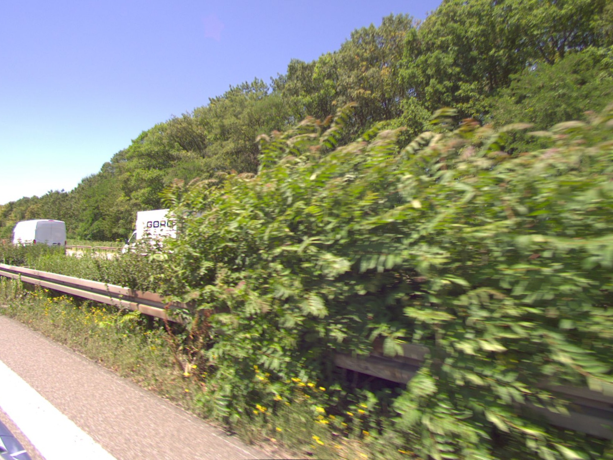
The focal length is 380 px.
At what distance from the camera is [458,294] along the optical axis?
7.76ft

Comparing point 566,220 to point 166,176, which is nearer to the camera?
point 566,220

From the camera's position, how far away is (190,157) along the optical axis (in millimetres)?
48536

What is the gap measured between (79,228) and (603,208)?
86.7 ft

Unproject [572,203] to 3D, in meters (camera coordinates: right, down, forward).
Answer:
(1.44, -0.14, 2.14)

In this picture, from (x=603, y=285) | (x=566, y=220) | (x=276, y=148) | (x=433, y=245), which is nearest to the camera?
(x=603, y=285)

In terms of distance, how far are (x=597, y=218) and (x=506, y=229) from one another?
0.44m

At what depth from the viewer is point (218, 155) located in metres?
44.6

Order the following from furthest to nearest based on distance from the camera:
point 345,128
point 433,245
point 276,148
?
point 276,148
point 345,128
point 433,245

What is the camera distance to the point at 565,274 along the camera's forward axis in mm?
1915

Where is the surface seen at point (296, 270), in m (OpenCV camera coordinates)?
(-0.67, 2.47, 24.06)

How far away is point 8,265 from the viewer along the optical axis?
9.60 meters

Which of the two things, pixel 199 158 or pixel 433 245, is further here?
pixel 199 158

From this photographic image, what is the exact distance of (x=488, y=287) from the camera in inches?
87.4

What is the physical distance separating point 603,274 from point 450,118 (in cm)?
121

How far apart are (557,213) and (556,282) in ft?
1.20

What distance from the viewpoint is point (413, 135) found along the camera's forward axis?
11.6 ft

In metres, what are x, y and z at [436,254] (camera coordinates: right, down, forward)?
(0.73, 0.13, 2.19)

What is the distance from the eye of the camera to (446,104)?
2456mm

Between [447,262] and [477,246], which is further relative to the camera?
[477,246]

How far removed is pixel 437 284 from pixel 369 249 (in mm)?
524

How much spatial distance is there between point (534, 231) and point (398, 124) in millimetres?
1532

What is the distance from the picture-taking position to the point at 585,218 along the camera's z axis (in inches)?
87.1
